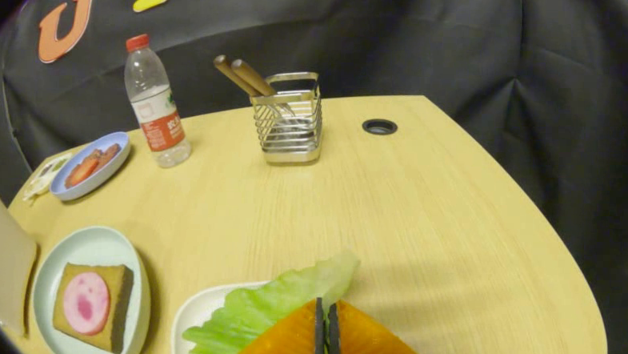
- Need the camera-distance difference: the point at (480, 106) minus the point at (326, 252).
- My estimate is 16.7 inches.
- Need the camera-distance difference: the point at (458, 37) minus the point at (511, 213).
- My estimate is 11.4 inches.
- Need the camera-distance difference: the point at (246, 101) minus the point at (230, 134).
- My estimate is 7.7 inches.
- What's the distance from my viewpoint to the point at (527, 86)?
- 19.1 inches, roughly.
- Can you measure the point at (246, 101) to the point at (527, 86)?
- roughly 30.7 inches
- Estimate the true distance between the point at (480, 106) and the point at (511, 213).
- 23.1 inches
